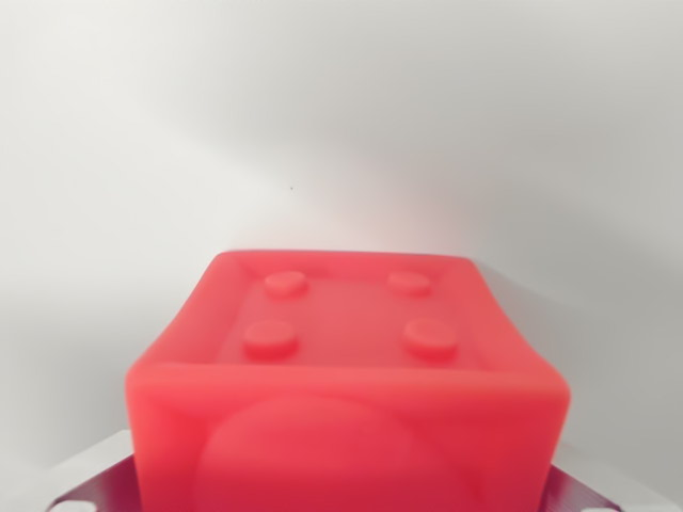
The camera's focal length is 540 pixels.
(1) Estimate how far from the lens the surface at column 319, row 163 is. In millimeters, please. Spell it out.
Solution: one hundred ten millimetres
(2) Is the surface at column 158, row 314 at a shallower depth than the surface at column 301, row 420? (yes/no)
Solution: no
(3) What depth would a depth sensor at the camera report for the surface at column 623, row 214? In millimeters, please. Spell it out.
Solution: one hundred thirteen millimetres
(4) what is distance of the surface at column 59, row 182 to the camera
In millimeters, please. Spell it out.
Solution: one hundred eleven millimetres
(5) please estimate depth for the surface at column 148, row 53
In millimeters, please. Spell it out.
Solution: one hundred four millimetres
